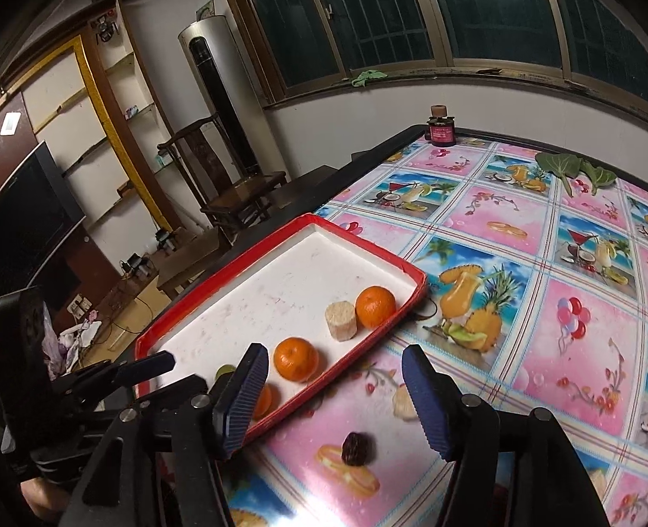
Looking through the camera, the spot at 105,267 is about 1496 millimeters away.
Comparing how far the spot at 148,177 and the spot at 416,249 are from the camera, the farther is the spot at 148,177.
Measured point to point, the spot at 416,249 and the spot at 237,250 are 271 millimeters apart.
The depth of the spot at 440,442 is 59 millimeters.
